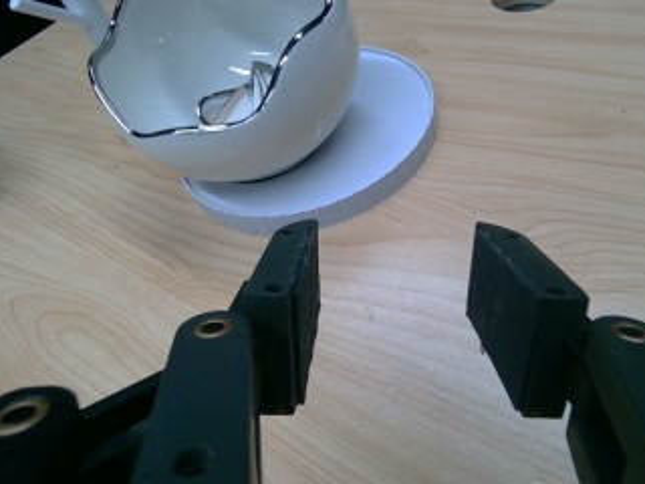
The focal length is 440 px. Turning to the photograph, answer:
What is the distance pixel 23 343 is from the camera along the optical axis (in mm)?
249

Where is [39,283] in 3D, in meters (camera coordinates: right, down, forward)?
(-0.168, 0.025, 0.276)

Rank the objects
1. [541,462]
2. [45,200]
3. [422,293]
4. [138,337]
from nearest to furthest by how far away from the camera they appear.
[541,462] → [422,293] → [138,337] → [45,200]

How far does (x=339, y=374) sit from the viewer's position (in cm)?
18.8

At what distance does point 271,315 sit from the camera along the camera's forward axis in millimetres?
76

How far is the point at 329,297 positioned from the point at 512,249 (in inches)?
5.21

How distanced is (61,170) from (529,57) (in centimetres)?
35.0

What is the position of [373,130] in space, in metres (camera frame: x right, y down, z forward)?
(0.031, -0.066, 0.258)

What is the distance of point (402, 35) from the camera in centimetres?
34.3

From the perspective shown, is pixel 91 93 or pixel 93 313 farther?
pixel 91 93

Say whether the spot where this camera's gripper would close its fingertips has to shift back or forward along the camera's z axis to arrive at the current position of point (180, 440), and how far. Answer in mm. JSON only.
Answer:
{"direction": "back", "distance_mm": 60}

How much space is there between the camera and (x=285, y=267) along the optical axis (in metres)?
0.085

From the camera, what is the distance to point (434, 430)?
16.3 centimetres

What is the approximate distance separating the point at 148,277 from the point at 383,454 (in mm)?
162

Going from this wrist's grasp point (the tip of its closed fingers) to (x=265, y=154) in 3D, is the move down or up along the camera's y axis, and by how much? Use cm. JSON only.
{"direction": "up", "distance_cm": 4.9}

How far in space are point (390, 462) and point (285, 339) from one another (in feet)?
0.365

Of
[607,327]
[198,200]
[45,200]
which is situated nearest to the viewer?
[607,327]

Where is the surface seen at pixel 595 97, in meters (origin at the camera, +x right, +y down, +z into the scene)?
(0.162, -0.086, 0.246)

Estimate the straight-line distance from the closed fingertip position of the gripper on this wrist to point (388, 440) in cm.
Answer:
8.9

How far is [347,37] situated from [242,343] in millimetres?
184

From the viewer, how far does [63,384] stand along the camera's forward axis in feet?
0.738

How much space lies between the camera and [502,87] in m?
0.273

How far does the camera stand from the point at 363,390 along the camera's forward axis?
0.181 metres

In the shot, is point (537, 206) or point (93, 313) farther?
point (93, 313)

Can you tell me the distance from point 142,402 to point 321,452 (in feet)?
0.393

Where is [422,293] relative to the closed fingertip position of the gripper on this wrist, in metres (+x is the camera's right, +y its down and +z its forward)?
(0.028, 0.017, 0.088)

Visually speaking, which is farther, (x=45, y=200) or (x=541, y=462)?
(x=45, y=200)
